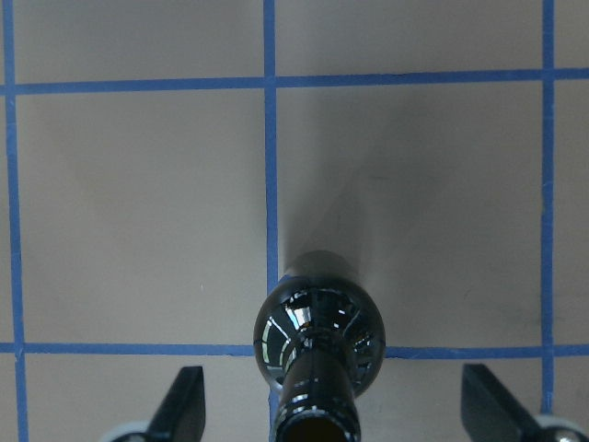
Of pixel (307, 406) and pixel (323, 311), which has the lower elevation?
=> Pixel (323, 311) is lower.
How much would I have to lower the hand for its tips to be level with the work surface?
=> The tips are 8.6 in up.
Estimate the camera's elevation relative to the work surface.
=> The camera is at 14.8 in.
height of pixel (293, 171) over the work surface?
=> Its height is 0.0 in.
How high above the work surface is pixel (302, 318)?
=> Its height is 6.5 in.
